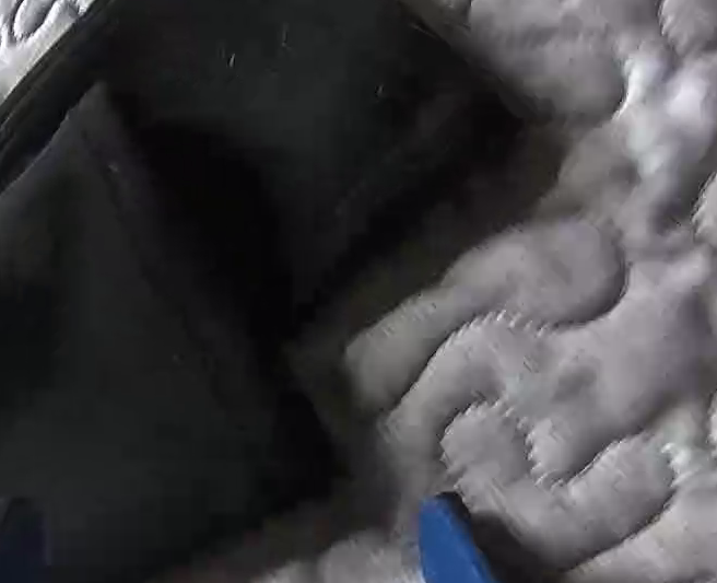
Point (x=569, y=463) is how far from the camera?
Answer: about 12.5 cm
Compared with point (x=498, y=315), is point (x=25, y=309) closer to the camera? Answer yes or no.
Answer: no
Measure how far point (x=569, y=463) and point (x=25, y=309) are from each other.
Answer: about 13.7 cm
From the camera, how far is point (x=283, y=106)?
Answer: about 14.9 cm
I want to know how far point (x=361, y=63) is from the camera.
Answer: about 14.3 cm
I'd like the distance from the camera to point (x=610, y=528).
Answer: about 11.9 cm
